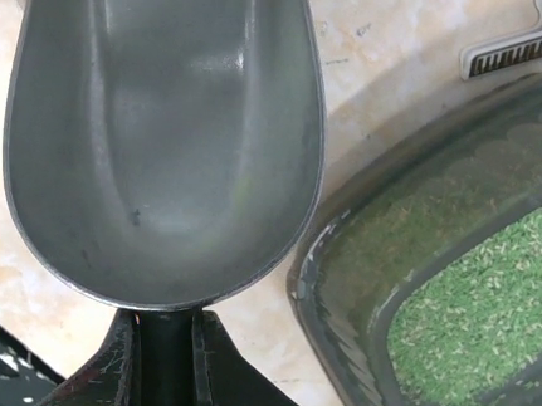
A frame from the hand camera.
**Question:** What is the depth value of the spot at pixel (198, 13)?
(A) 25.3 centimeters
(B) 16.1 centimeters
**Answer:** B

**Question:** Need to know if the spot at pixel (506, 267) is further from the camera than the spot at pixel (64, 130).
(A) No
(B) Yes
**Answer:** B

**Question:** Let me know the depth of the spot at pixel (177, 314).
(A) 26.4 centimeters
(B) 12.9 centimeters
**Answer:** B

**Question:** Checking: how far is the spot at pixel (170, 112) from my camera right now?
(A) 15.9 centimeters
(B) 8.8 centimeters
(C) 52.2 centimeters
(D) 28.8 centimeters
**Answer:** A

